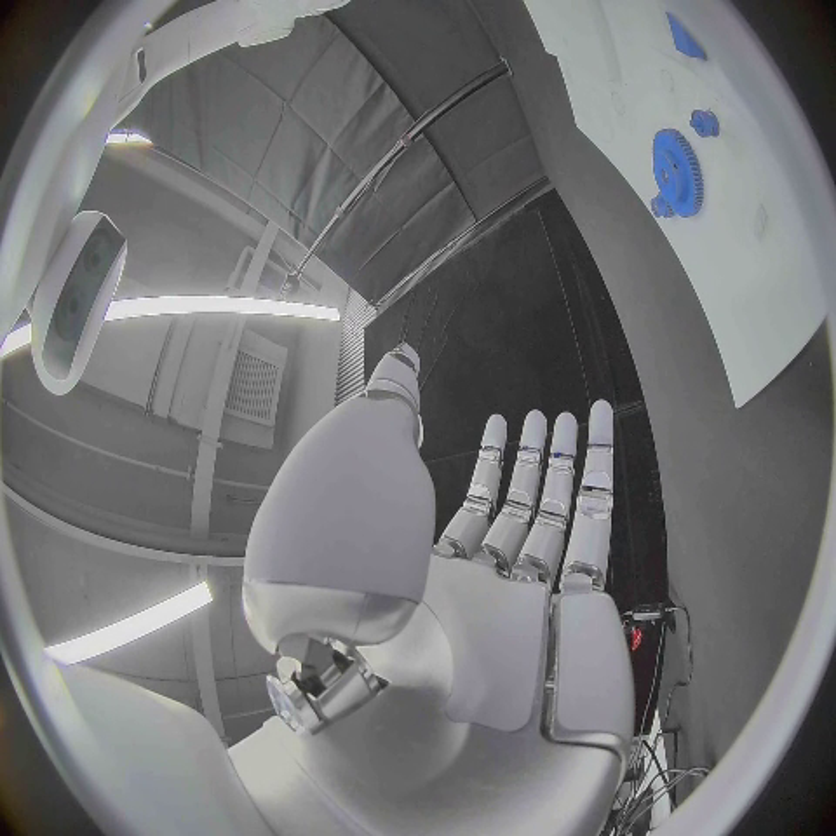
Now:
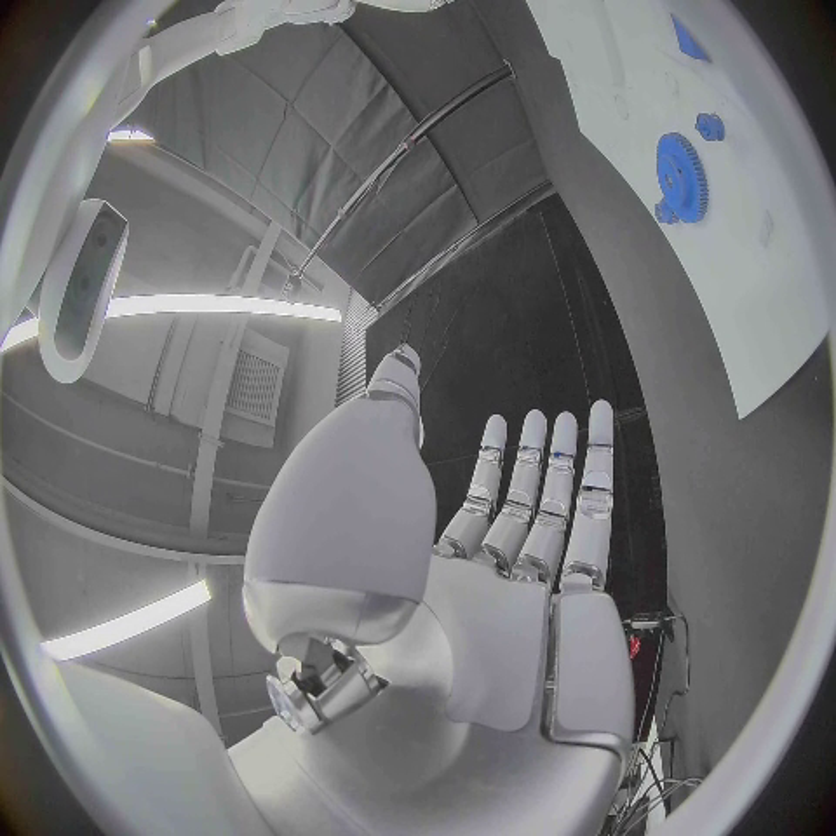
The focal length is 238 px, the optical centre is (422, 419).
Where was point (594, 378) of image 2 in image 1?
[594, 377]
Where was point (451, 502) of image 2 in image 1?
[451, 501]
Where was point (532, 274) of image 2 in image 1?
[530, 270]
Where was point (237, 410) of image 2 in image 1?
[236, 411]
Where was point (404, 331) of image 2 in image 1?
[403, 330]
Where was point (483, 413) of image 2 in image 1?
[483, 412]
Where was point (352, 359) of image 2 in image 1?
[351, 358]
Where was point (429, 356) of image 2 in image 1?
[428, 354]
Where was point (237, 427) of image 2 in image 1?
[237, 428]
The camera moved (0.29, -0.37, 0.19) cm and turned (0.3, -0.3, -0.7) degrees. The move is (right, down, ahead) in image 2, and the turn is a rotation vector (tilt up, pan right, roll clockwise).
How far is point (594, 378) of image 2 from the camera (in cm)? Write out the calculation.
Same point in image 1: (594, 377)
Lens distortion: too large to triangulate
Depth by eye: about 65.2 cm
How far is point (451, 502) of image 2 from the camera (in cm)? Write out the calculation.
Same point in image 1: (451, 501)
Lens distortion: too large to triangulate
Depth by eye: about 86.2 cm
